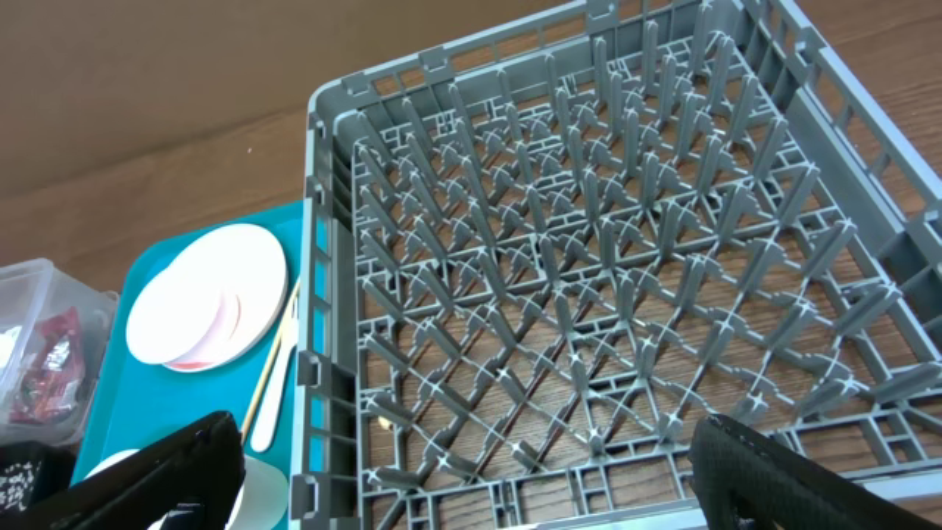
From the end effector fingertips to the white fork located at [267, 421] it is 444mm.
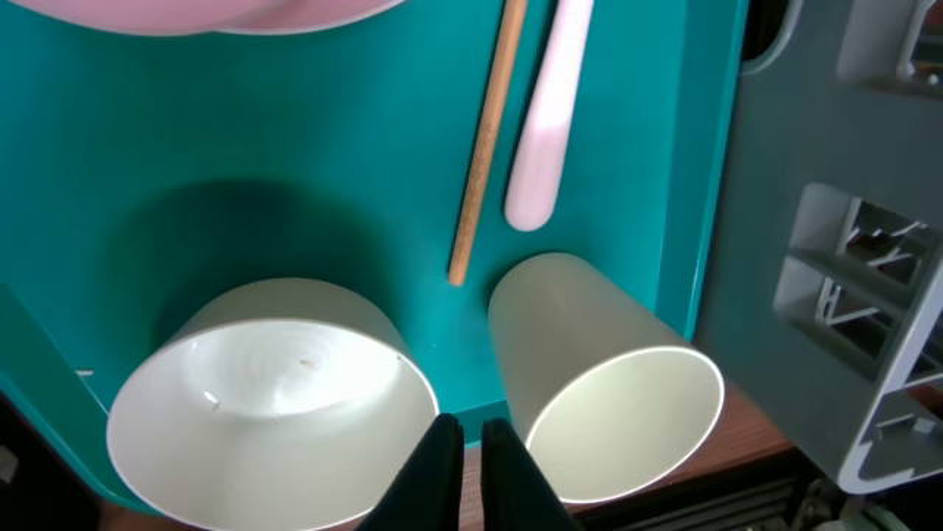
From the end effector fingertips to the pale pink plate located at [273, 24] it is 124mm.
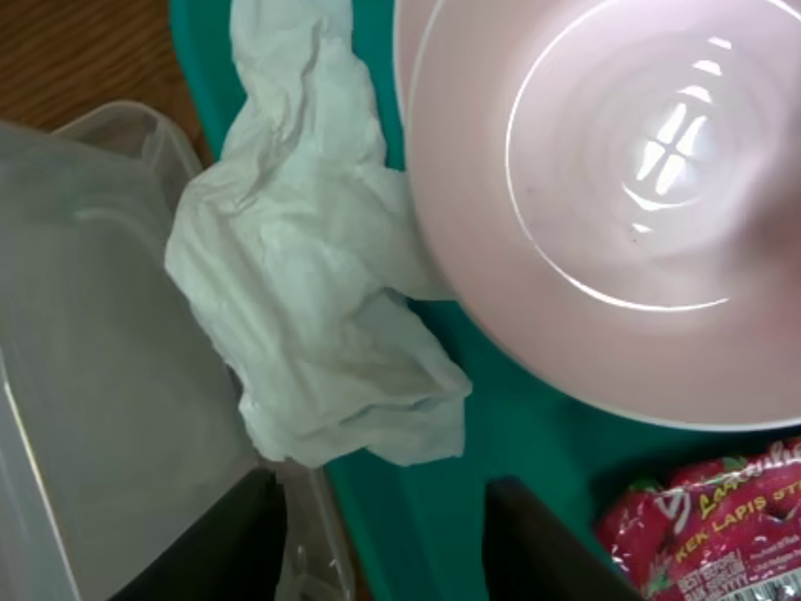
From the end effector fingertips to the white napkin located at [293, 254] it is 84mm.
